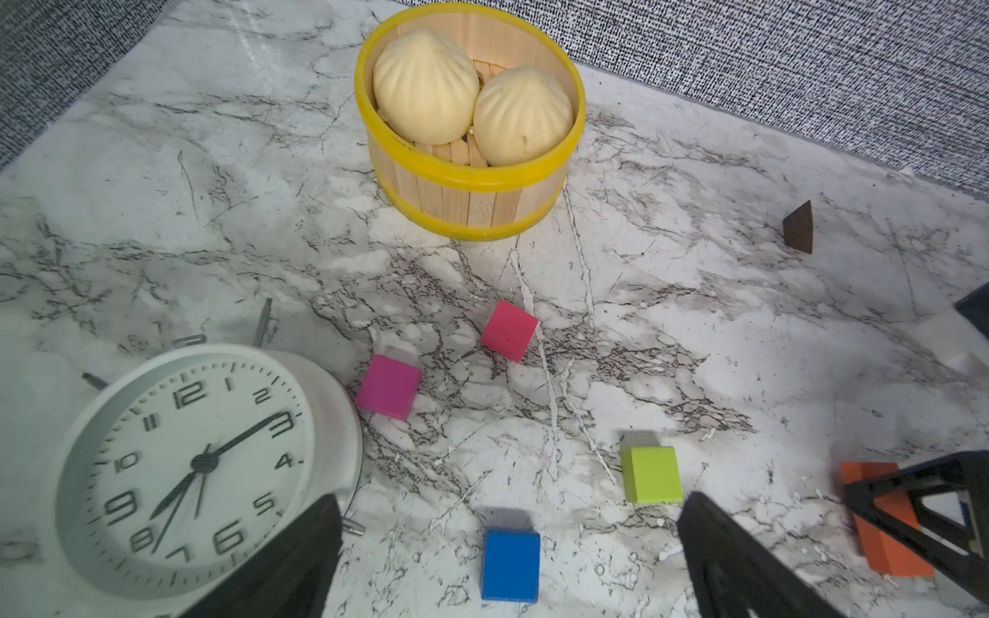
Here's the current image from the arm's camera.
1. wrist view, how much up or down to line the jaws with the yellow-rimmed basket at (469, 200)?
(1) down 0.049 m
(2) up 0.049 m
(2)
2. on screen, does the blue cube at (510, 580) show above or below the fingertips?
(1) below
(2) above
(1)
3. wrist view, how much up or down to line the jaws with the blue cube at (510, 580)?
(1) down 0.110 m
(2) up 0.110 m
(1)
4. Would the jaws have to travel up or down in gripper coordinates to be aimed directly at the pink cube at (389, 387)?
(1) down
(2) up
(1)
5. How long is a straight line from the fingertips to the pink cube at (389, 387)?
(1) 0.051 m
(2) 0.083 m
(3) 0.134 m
(3)
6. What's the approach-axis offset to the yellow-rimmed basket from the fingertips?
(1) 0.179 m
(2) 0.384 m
(1)
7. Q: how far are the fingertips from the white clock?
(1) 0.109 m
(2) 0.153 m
(2)
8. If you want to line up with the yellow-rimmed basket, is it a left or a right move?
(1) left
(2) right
(1)
